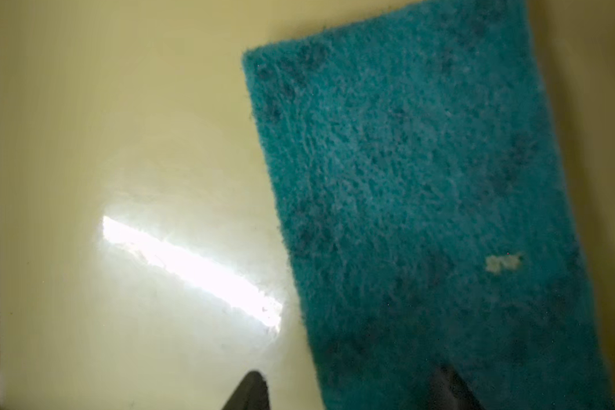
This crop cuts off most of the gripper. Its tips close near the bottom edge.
Q: In this wrist-cam shot, is the sponge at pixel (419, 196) on the left or the right side of the fingers? Tell me briefly.
A: The answer is right.
Q: Give the along-axis distance from the fingertip plane to the sponge. Tell me briefly.
A: Around 1.8 centimetres forward.
Q: How should the TCP move vertically in its camera image, up or down, to point straight at the sponge? Tell me briefly.
A: Up, as the camera sees it.
